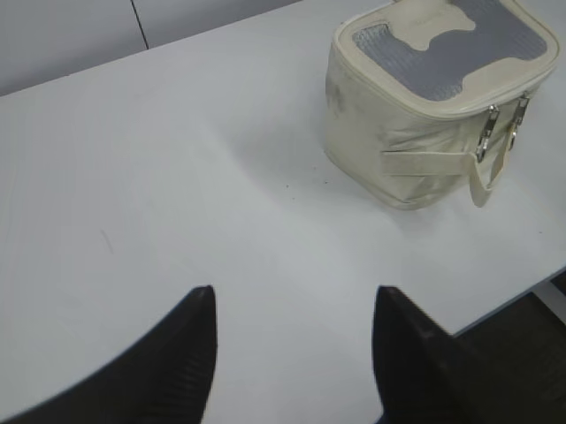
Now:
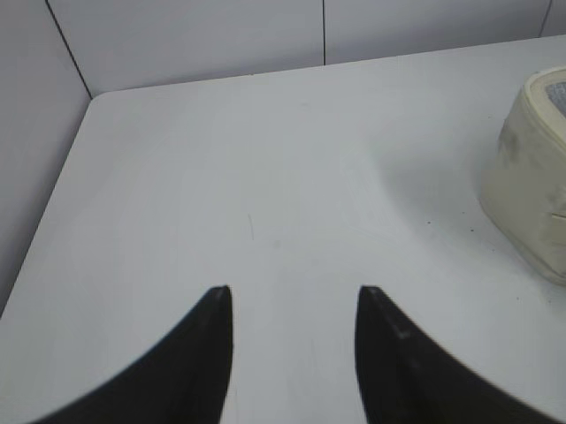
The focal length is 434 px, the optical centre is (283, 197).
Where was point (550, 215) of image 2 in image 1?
[383, 153]
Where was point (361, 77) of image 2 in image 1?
[188, 55]
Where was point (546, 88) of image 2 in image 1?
[353, 37]
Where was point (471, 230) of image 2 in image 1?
[325, 182]
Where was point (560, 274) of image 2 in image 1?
[404, 201]
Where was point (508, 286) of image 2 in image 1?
[367, 224]
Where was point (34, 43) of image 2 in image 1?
out of view
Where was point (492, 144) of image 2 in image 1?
[324, 97]
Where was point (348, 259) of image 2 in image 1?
[221, 243]
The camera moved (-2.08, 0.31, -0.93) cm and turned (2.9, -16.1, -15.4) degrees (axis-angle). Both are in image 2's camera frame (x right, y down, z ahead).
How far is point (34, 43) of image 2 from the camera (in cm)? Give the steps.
Same point in image 1: out of view, so can't triangulate
Estimated depth ≈ 58.5 cm
